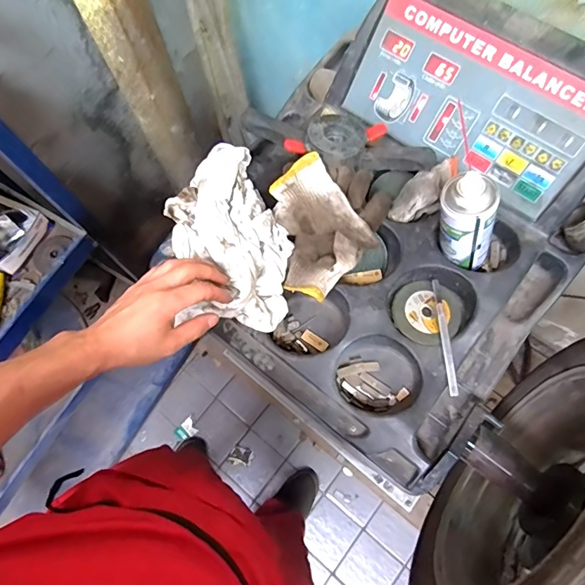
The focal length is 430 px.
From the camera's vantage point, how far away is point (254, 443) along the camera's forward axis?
4.621ft

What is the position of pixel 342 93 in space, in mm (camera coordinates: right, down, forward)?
(79, -315, 680)

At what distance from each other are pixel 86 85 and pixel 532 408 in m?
1.235

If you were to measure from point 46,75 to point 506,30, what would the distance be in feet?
2.978

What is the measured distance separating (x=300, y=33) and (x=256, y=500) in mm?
1328

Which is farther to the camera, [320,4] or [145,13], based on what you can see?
[320,4]

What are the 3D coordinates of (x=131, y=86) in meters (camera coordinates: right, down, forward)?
(-0.309, -0.396, 0.821)

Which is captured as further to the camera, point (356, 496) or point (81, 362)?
point (356, 496)

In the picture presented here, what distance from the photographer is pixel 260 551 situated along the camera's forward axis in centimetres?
49.8

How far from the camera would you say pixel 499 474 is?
26.62 inches

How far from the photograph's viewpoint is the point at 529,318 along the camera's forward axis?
63.2 cm

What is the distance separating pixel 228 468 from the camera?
1.379m

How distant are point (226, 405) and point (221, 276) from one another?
3.352ft

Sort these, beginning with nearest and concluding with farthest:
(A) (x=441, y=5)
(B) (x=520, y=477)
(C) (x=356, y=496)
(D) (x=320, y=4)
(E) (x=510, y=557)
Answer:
(A) (x=441, y=5) → (B) (x=520, y=477) → (E) (x=510, y=557) → (D) (x=320, y=4) → (C) (x=356, y=496)

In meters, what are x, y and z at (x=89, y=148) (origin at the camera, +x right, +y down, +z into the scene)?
(-0.548, -0.389, 1.158)

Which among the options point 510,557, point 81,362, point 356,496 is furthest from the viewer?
point 356,496

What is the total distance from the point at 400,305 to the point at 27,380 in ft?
1.511

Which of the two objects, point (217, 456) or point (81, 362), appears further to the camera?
point (217, 456)

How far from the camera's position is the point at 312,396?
0.593m

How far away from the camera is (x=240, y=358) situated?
55.10 inches

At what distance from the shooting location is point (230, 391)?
1467 mm

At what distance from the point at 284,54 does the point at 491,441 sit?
3.337 ft

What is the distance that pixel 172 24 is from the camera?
116.8 cm
